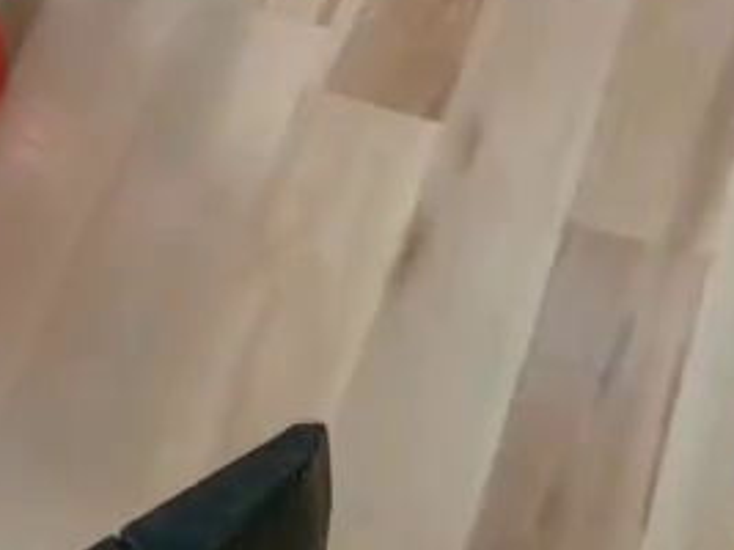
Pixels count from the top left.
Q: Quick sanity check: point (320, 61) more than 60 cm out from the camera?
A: No.
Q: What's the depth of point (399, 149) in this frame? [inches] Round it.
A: 11 in.
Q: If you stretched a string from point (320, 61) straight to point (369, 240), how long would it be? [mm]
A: 62 mm.
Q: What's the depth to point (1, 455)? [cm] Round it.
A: 25 cm.
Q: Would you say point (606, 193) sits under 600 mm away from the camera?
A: Yes.
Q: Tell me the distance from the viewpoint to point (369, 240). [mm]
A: 263 mm.
